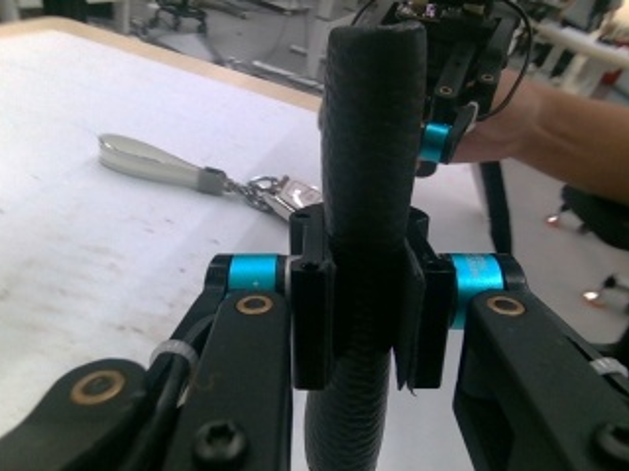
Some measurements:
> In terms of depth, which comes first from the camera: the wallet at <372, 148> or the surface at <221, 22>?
The wallet at <372, 148>.
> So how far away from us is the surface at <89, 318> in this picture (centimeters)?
19.3 centimeters.
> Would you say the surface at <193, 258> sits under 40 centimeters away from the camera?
Yep.
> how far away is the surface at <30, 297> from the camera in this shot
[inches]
7.7 inches.
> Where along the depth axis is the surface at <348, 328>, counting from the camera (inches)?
3.8 inches.
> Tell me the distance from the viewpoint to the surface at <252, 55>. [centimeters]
276.7 centimeters.
